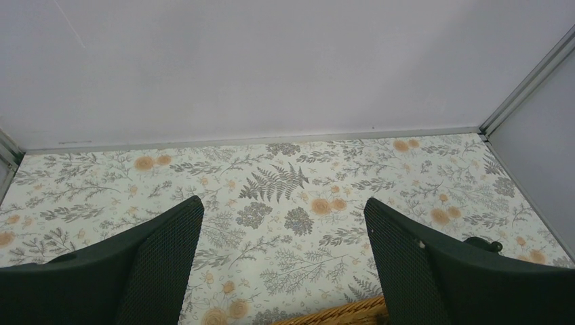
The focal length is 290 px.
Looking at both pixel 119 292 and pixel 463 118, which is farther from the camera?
pixel 463 118

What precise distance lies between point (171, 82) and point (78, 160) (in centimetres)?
27.1

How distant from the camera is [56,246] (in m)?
0.499

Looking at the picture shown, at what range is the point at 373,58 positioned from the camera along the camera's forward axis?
1.925 feet

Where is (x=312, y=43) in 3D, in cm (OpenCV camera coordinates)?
(4.4, -22.6, 53.7)

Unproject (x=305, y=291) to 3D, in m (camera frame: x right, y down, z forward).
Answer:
(0.029, 0.219, 0.504)

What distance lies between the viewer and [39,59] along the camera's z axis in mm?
474

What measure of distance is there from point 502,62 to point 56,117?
960mm

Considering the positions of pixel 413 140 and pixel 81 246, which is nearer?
pixel 81 246

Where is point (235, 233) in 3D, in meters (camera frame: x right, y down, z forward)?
(-0.101, 0.128, 0.553)

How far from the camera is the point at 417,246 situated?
0.301ft

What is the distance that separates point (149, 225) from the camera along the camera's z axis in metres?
0.100

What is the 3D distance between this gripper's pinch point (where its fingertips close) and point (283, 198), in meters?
0.466

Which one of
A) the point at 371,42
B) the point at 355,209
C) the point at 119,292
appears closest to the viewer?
the point at 119,292

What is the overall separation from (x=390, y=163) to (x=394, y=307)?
63.4cm

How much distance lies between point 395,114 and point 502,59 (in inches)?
10.01

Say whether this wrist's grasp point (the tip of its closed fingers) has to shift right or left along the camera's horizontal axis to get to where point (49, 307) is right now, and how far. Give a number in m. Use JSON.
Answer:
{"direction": "left", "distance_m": 0.043}

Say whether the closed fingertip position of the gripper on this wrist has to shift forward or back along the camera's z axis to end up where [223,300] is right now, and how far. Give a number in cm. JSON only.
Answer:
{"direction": "forward", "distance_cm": 33.1}

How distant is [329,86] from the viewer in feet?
2.046

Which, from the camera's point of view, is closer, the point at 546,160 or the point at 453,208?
the point at 453,208

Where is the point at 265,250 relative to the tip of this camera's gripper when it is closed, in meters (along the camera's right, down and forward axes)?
(-0.041, 0.138, 0.391)

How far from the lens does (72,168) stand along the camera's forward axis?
23.39 inches

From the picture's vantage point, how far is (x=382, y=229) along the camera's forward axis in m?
0.124

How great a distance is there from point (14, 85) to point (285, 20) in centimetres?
48.3

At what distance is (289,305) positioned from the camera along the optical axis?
1.601ft

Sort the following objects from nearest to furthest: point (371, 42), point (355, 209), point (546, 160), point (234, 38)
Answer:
point (234, 38) < point (371, 42) < point (355, 209) < point (546, 160)

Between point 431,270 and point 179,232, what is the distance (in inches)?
3.53
